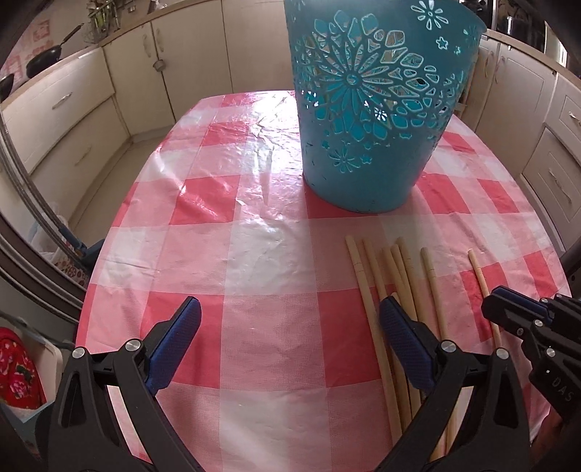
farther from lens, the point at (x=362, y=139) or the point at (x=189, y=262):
the point at (x=189, y=262)
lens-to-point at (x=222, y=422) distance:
8.1 centimeters
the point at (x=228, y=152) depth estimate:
21.5 centimeters
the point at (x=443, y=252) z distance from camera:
14.0 centimeters
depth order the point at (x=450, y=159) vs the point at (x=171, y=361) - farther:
the point at (x=450, y=159)
